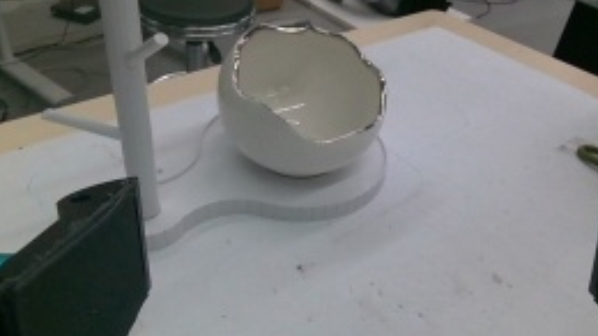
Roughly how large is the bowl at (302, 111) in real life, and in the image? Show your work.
True size: about 13.1 cm
Edges: (219, 93), (384, 107)
Apparent size = sqrt((384 - 219)^2 + (107 - 93)^2) = 166 px
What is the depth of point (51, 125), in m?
0.47
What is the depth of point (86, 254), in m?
0.07
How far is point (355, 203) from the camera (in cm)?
41.1
